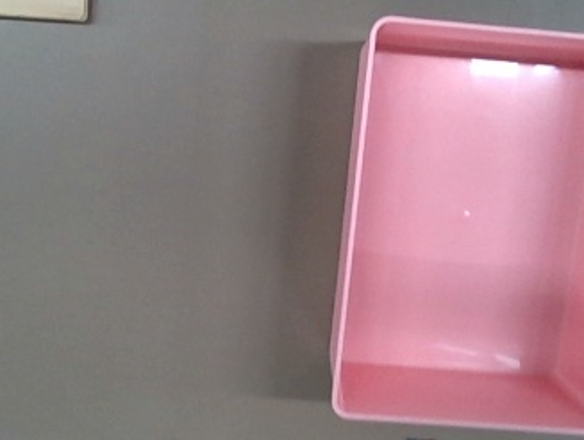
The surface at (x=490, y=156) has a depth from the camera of 64cm.
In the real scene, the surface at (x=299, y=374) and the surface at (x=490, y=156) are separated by 27cm, point to point.
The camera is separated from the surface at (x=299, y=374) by 67cm.
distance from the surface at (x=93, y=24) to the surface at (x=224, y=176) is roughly 18cm
